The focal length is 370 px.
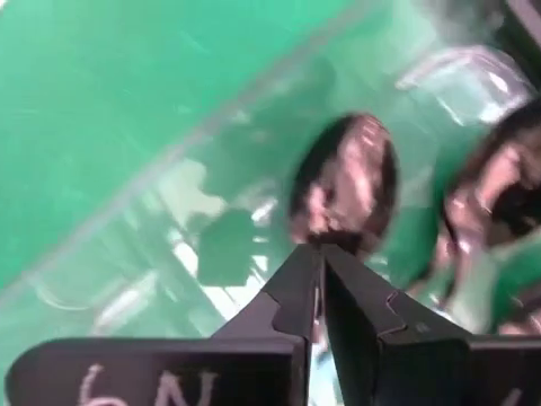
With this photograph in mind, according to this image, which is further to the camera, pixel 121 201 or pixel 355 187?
pixel 121 201

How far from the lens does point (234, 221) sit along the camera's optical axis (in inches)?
6.47

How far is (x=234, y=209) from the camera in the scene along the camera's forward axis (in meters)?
0.164

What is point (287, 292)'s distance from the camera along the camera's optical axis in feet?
0.243

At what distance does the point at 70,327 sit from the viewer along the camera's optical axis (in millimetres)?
175

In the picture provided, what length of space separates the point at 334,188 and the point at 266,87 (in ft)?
0.203

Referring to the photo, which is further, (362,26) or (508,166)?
(362,26)

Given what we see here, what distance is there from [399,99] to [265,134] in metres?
0.060

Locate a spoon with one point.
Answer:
[345,195]

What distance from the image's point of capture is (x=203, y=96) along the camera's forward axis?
164 millimetres

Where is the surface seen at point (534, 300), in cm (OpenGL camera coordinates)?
(10.7, -4.0, -14.2)

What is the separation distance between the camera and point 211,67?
16.3cm

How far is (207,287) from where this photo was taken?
0.167 m

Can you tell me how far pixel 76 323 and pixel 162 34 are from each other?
13.7 cm

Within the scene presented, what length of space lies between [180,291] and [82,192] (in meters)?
0.064

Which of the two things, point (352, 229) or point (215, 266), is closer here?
point (352, 229)

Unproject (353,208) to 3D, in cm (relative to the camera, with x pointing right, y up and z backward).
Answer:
(2.9, -0.2, -12.6)

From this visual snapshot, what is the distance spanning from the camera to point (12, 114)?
0.173 m
